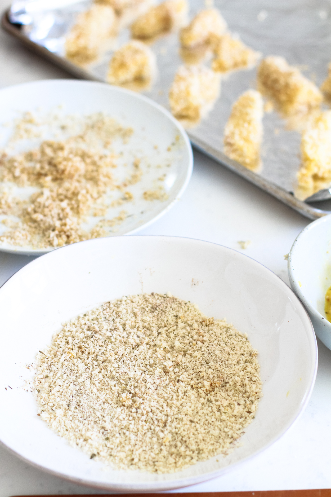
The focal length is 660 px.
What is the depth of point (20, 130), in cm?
52.7
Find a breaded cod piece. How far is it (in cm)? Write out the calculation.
Location: (245, 130)
Edges: (242, 164), (249, 90)
Size in pixels = √((249 - 242)² + (164 - 90)²) = 74 px
Physical size ≈ 5.8 cm
Depth = focal length · physical size / size in pixels = 660 · 5.8 / 74 = 51.7 cm
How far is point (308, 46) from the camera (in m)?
0.67
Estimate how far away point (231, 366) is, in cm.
36.1
